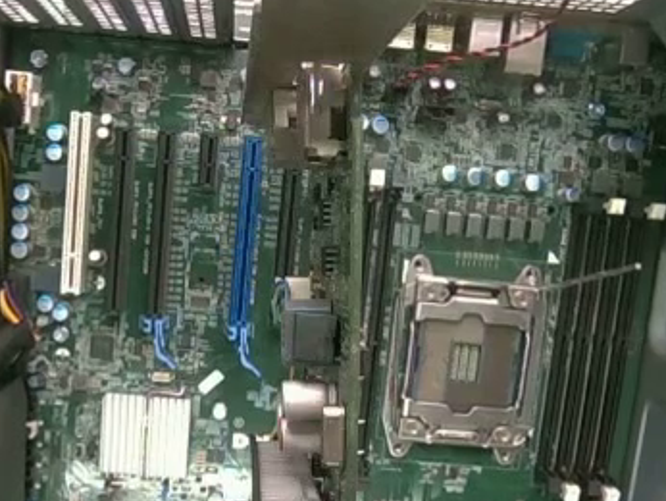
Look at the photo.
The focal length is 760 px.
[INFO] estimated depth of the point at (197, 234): 0.369 metres
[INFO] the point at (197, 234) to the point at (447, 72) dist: 0.142 metres
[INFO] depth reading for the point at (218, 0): 0.294 metres
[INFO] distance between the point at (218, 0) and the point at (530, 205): 0.185 metres
